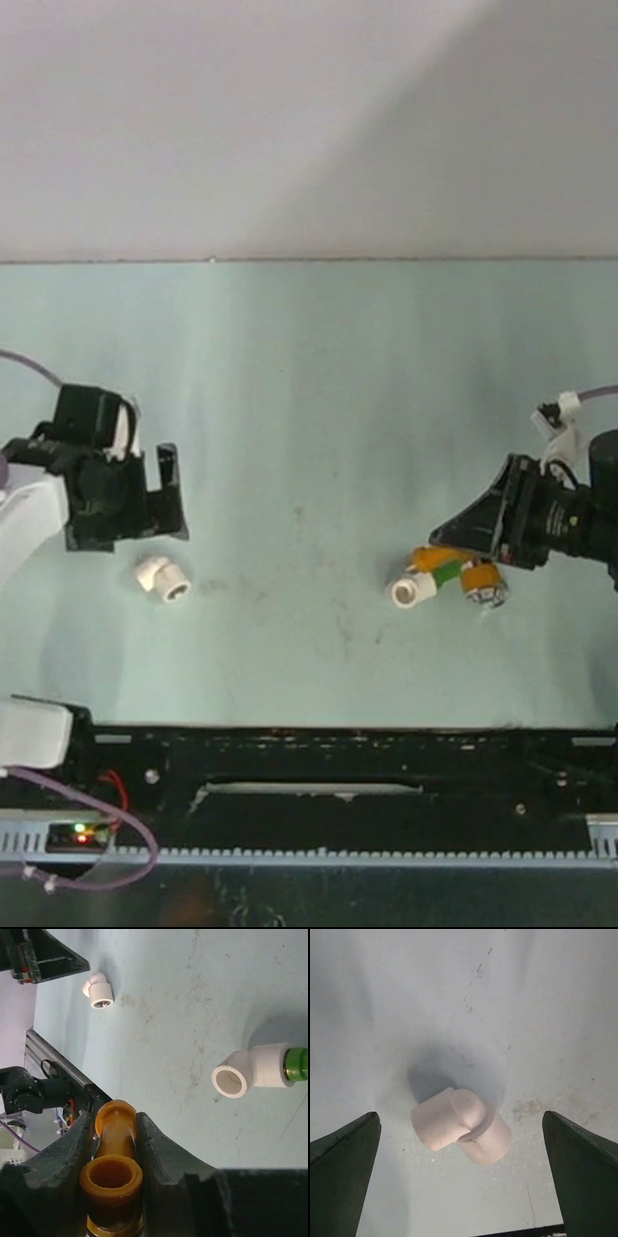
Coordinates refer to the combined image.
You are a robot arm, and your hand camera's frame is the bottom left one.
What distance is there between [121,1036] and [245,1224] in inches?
16.66

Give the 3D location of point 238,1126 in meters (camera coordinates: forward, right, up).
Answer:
(0.303, 0.087, -0.045)

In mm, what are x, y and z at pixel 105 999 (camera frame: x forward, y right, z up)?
(439, -80, 134)

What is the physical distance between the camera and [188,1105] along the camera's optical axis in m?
0.350

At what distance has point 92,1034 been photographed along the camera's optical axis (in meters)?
0.504

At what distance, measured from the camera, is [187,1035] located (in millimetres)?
344

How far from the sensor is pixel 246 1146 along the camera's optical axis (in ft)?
0.979

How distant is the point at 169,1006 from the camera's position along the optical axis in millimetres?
362

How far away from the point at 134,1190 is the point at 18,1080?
0.459m

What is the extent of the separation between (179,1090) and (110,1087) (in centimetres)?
15.7

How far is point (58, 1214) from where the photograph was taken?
0.059m

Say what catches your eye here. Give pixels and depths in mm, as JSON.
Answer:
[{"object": "white elbow fitting", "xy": [249, 1070], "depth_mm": 245}, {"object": "loose elbow", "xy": [98, 991], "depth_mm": 433}, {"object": "orange faucet", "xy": [113, 1176], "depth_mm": 100}]

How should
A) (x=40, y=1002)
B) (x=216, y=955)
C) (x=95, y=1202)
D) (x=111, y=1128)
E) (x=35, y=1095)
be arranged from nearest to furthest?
1. (x=95, y=1202)
2. (x=111, y=1128)
3. (x=216, y=955)
4. (x=35, y=1095)
5. (x=40, y=1002)

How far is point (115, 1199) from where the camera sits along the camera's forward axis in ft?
0.288

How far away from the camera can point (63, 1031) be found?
1.942ft

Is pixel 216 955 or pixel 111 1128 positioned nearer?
pixel 111 1128

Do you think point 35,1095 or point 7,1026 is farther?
point 7,1026

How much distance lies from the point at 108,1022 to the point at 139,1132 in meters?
0.376
